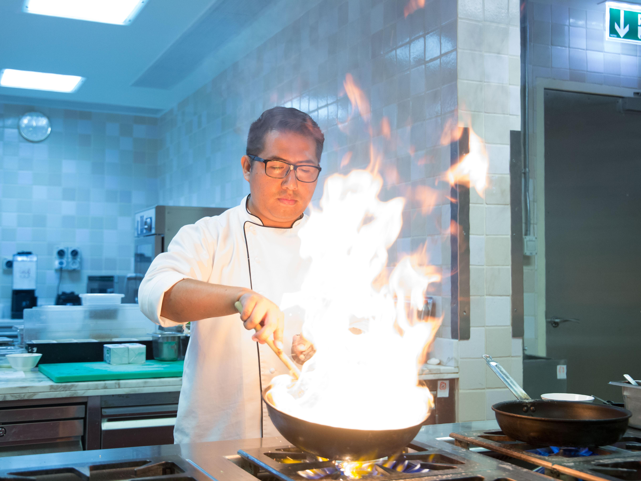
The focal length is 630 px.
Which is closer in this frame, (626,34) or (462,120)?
(462,120)

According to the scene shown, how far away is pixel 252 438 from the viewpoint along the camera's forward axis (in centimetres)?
146

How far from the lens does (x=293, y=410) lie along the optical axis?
1.19 metres

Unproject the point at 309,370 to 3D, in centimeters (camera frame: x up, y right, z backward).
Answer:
(-29, -2, -140)

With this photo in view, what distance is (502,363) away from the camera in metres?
3.16

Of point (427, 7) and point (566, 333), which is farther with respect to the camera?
point (566, 333)

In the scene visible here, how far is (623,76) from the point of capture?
4654 millimetres

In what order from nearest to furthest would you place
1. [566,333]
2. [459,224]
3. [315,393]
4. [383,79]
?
[315,393] → [459,224] → [383,79] → [566,333]

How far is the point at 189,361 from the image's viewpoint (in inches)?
76.7

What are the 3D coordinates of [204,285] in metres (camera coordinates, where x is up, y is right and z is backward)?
(-0.11, -0.28, -1.53)

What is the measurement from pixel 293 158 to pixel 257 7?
3.08m

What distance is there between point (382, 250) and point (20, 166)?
16.5 feet

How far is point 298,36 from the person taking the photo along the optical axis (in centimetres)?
455

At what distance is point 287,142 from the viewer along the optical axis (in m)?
1.81

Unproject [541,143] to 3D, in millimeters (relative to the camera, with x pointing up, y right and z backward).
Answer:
(663, 1517, -4355)

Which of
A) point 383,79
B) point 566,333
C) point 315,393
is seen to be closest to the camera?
point 315,393

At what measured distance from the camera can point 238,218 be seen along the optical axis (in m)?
2.02

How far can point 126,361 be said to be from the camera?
10.6 ft

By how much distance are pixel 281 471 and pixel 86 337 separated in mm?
2825

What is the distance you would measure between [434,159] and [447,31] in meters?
0.64

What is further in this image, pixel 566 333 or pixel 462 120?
pixel 566 333

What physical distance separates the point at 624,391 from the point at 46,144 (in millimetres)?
6761

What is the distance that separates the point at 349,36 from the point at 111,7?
1800mm
